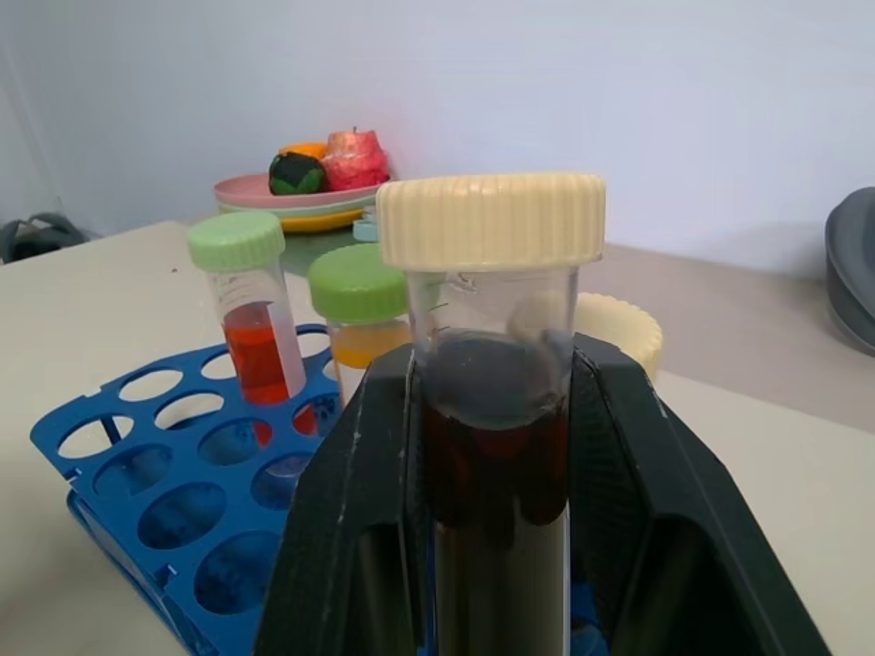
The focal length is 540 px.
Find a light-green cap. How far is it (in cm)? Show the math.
Position in the image: (233, 242)
Opposite edges: (189, 251), (281, 232)
Size in the image = sqrt((281 - 189)^2 + (251 - 232)^2) = 94 px
Real size ≈ 3.2 cm
Distance from the camera = focal length * real size / size in the image = 540 * 3.2 / 94 = 18.4 cm
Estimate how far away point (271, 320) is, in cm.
20.2
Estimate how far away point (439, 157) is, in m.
0.63
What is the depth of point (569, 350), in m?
0.08
